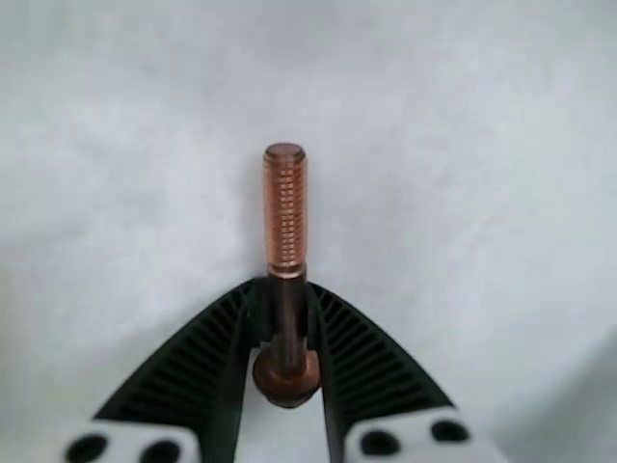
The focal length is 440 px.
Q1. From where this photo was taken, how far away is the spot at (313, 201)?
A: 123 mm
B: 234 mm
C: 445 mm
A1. A

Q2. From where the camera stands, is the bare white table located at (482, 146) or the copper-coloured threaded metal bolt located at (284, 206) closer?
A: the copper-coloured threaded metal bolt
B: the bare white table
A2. A

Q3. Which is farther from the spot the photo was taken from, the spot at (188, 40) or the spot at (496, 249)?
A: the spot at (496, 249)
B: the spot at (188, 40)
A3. A

